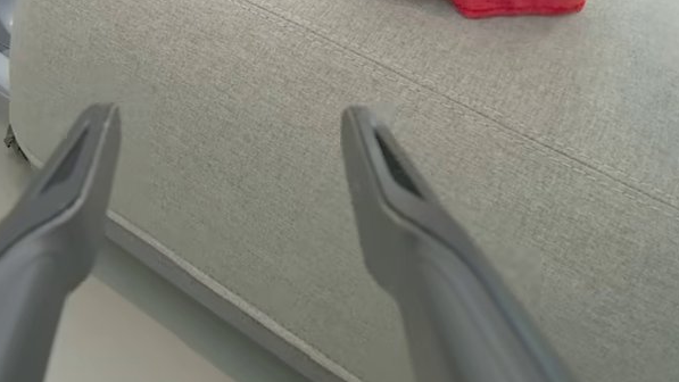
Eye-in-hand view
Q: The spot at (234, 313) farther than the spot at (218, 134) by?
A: Approx. 0.117 m
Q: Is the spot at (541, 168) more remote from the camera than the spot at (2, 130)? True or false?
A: False
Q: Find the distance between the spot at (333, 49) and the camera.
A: Approx. 0.323 m
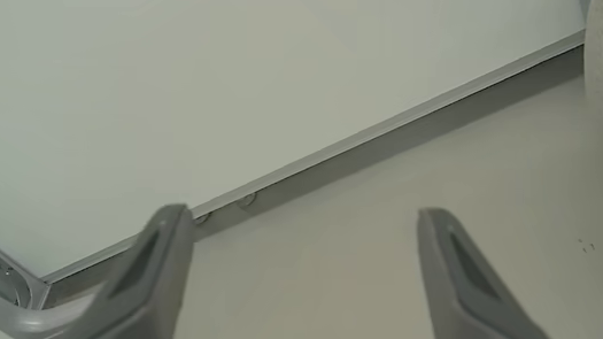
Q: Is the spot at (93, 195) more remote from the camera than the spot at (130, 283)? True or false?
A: True
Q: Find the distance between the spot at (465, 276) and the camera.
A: Approx. 0.092 m
